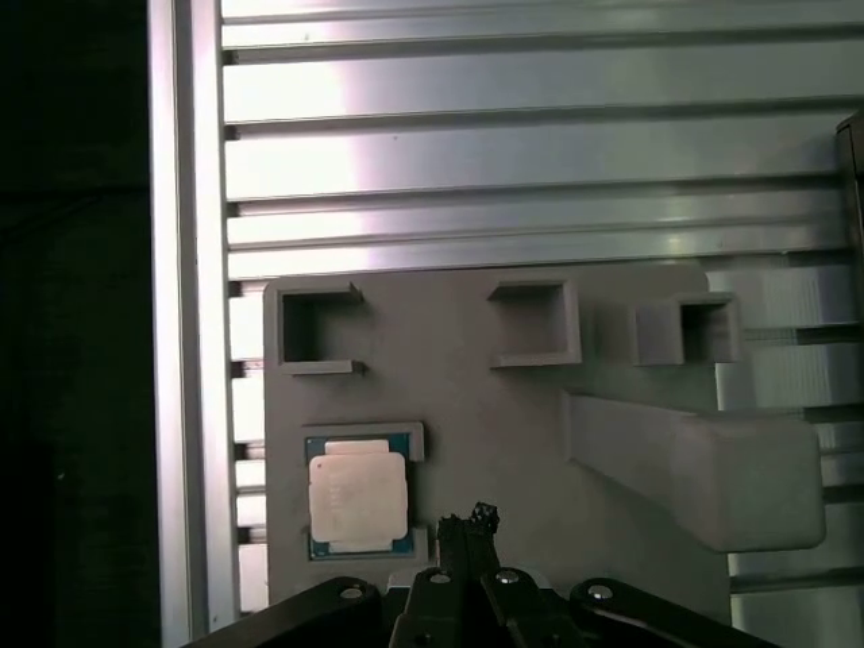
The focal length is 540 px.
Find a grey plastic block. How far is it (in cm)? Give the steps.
Location: (736, 479)
Edge pixels: (688, 530), (700, 416)
Apparent size = sqrt((700 - 688)^2 + (530 - 416)^2) = 115 px
Physical size: about 2.6 cm
Depth = focal length * physical size / apparent size = 540 * 2.6 / 115 = 12.2 cm
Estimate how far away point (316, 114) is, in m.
0.270
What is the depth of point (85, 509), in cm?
106.9
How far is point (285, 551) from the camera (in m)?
0.251
